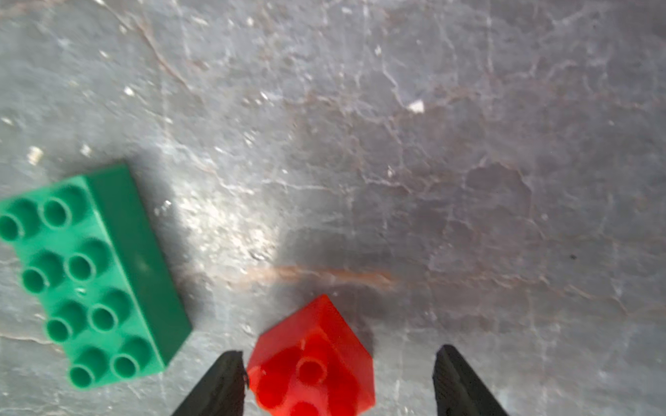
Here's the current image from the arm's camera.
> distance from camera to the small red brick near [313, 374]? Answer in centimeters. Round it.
10 cm
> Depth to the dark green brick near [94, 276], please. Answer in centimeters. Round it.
10 cm
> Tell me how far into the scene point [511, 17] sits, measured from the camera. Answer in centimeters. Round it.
9 cm
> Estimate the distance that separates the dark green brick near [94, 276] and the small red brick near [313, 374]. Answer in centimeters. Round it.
7 cm
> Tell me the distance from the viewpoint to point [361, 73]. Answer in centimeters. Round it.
10 cm
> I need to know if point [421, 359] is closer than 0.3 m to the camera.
Yes
